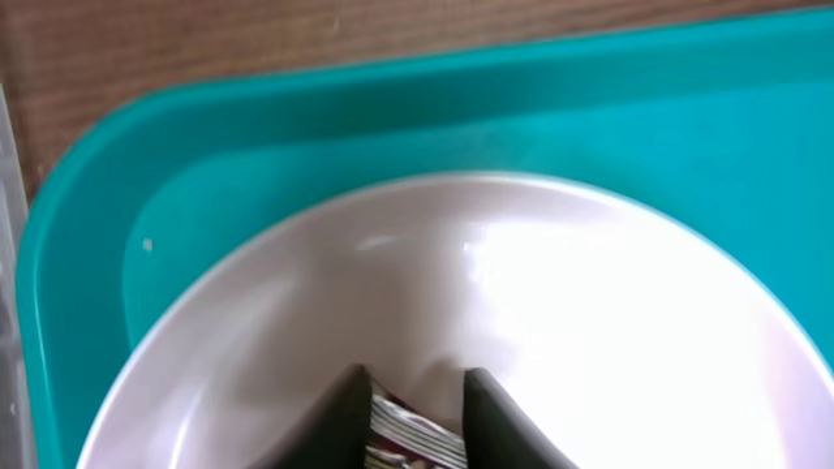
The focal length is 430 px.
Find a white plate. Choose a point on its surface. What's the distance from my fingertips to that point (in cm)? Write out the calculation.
Where the fingertips would meet: at (414, 385), depth ≈ 9.5 cm
White plate: at (519, 275), depth ≈ 10.7 cm
Ahead = object depth - fingertip depth = 10.7 - 9.5 = 1.2 cm
Right of the fingertips ≈ 2.6 cm
Down from the fingertips ≈ -2.4 cm
Distance = sqrt(ahead^2 + right^2 + down^2) = sqrt(1.2^2 + 2.6^2 + (-2.4)^2) = 3.7 cm
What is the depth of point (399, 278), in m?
0.110
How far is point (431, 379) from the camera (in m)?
0.110
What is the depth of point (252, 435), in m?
0.110
